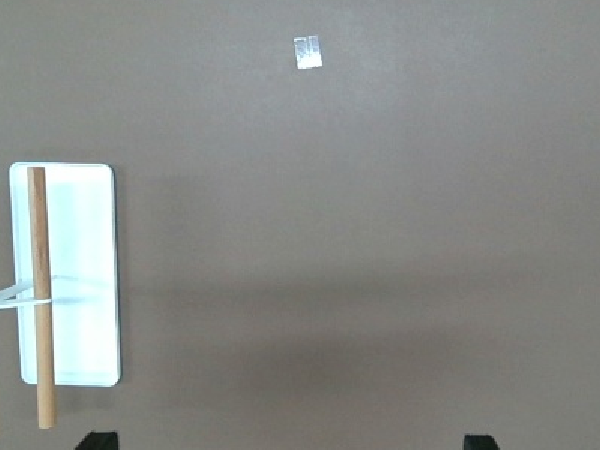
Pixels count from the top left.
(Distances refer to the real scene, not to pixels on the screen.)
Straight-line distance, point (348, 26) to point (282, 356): 0.344 m.
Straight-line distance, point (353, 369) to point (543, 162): 0.291 m.
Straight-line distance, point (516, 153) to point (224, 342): 0.360 m.
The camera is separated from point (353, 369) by 0.615 m.
